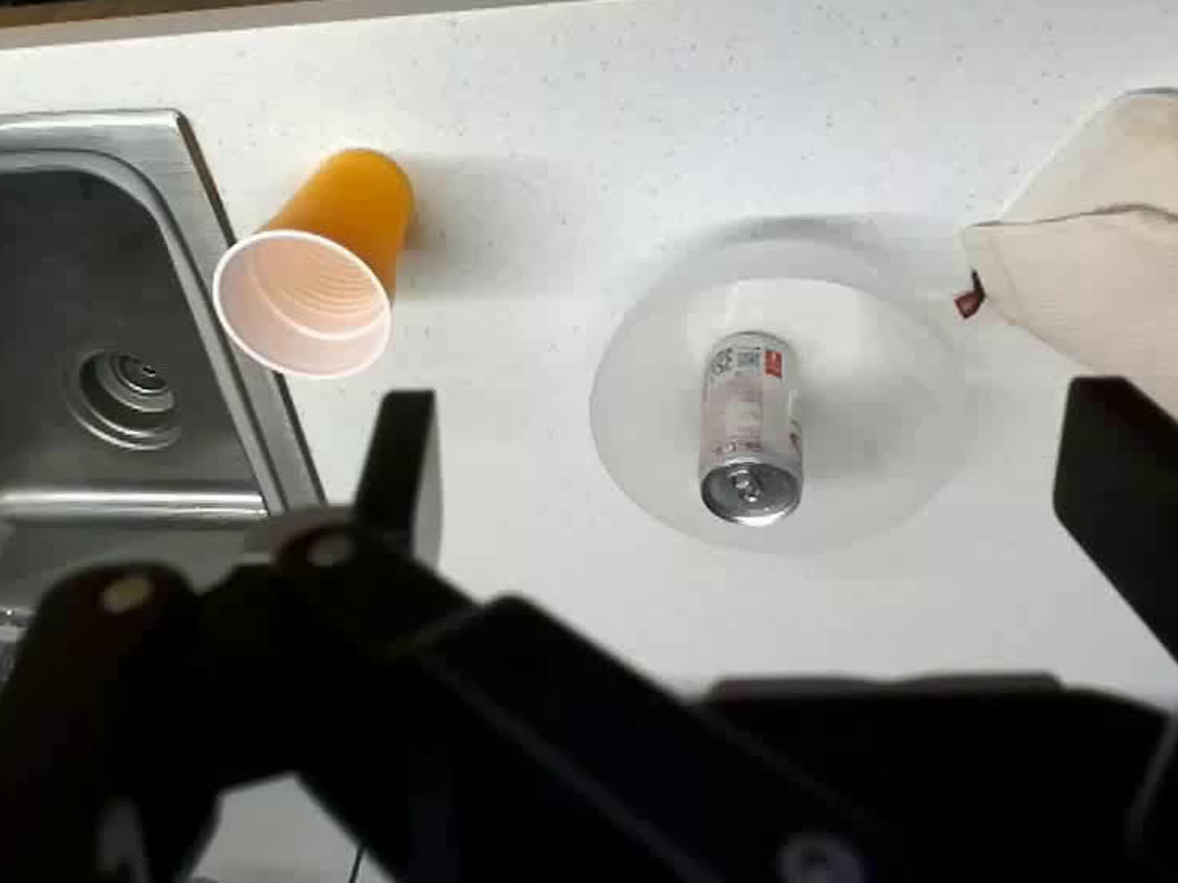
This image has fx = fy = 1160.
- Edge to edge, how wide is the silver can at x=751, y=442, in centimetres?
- 5.3 cm.
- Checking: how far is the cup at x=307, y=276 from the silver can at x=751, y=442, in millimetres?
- 253 mm.
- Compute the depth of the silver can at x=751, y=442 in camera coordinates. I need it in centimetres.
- 61.8 cm.
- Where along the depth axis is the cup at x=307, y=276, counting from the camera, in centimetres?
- 62.2 cm.
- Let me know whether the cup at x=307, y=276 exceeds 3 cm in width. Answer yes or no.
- Yes.
